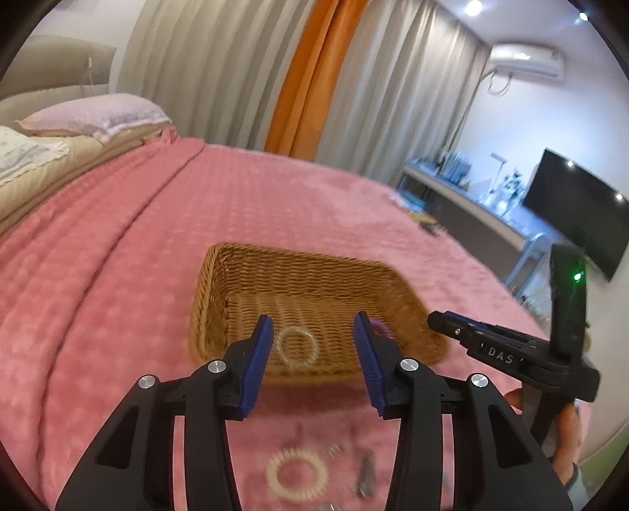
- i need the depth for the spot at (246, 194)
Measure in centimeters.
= 62.5
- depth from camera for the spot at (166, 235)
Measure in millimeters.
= 370
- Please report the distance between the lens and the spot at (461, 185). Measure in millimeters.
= 1936
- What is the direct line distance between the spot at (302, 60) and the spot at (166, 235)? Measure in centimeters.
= 178.3
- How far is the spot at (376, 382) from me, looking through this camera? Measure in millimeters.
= 70
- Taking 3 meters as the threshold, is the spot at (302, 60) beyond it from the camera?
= no
